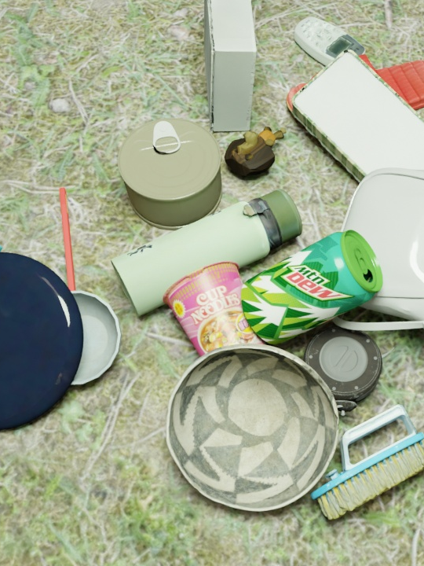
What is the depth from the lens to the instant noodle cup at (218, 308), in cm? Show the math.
Opposite edges: (200, 269), (224, 347)
Real size parallel to the image plane ≈ 9.4 cm
Size in the image = √((224 − 200)² + (347 − 269)²) = 82 px
Focal length ≈ 720 px
Depth = focal length × real size ÷ size in the image = 720 × 9.4 ÷ 82 = 82.5 cm
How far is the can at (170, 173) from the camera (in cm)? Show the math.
Opposite edges: (171, 118), (171, 229)
Real size parallel to the image plane ≈ 14.3 cm
Size in the image = 229 − 118 = 111 px
Depth = focal length × real size ÷ size in the image = 720 × 14.3 ÷ 111 = 92.8 cm
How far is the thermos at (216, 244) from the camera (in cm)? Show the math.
Opposite edges: (124, 287), (296, 205)
Real size parallel to the image plane ≈ 23.2 cm
Size in the image = √((296 − 124)² + (287 − 205)²) = 191 px
Depth = focal length × real size ÷ size in the image = 720 × 23.2 ÷ 191 = 87.5 cm
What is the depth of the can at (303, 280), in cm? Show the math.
Opposite edges: (245, 318), (375, 254)
Real size parallel to the image plane ≈ 16.0 cm
Size in the image = √((375 − 245)² + (318 − 254)²) = 145 px
Depth = focal length × real size ÷ size in the image = 720 × 16.0 ÷ 145 = 79.4 cm
